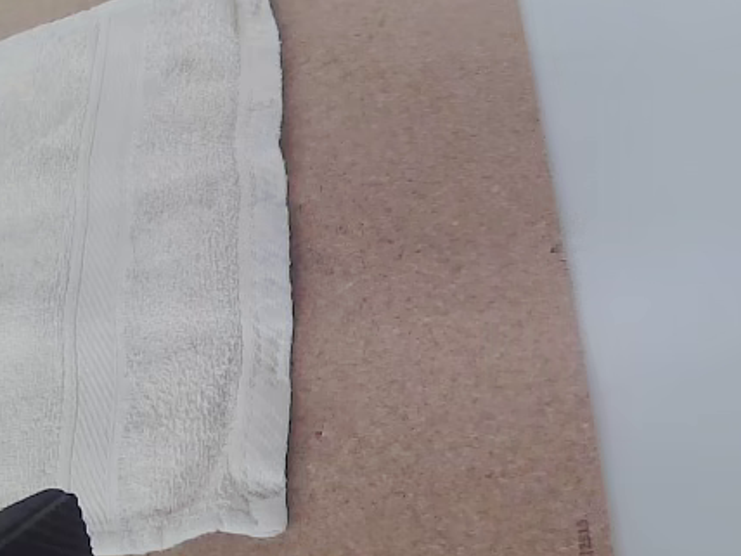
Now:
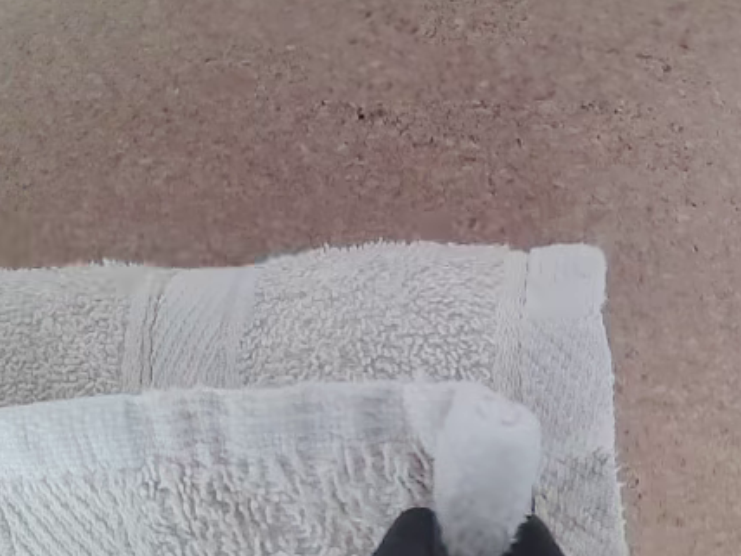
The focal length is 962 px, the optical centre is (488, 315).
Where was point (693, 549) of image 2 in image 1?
[401, 254]
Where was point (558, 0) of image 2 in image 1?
[312, 21]
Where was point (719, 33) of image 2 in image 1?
[402, 16]
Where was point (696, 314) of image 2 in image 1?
[391, 140]
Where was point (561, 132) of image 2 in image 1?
[313, 76]
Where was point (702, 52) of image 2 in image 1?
[392, 26]
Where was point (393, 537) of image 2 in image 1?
on the gripper
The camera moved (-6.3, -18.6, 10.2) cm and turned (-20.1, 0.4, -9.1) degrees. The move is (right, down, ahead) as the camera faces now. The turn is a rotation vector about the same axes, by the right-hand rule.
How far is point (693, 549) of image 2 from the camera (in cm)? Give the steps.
In image 1: (401, 254)
Lens distortion: too large to triangulate
Depth: about 19.6 cm
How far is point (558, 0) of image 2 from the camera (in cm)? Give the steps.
In image 1: (312, 21)
Lens distortion: too large to triangulate
Depth: about 21.5 cm
